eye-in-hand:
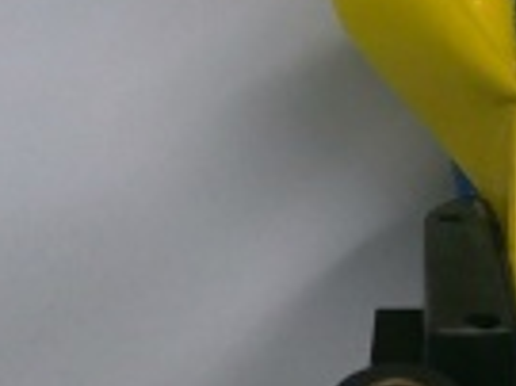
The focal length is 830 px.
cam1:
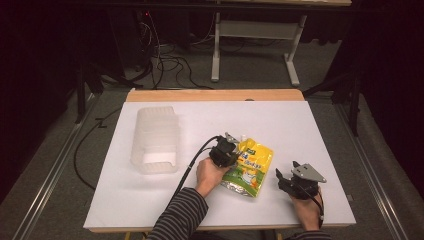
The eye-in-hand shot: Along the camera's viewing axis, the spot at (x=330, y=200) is 123 mm out.
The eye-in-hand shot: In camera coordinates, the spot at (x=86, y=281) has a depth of 121 mm.
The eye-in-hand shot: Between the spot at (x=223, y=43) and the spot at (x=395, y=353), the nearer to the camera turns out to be the spot at (x=395, y=353).
